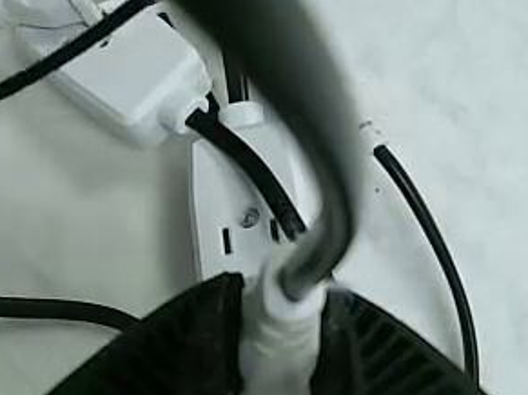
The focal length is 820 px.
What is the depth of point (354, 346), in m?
0.120
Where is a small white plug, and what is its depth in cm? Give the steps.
Location: (278, 346)
Endpoints: (240, 338), (318, 342)
Size in the image = √((318 - 240)² + (342 - 338)²) = 78 px
True size ≈ 1.2 cm
Depth = focal length · true size / size in the image = 820 · 1.2 / 78 = 12.6 cm
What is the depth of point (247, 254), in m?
0.196
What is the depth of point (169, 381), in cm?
10.9
